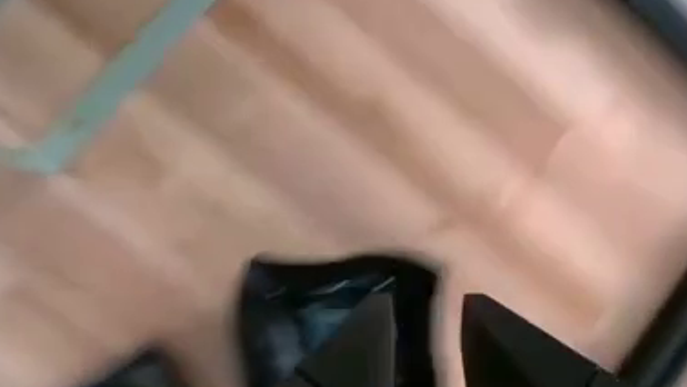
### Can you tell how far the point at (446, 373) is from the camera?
28.4 cm

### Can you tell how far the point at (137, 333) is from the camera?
26.9 cm

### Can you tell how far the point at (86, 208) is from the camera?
26.7 cm

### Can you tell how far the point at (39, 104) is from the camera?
26.5 cm

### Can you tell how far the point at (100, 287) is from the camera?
26.7 cm

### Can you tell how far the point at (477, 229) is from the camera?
28.9 cm

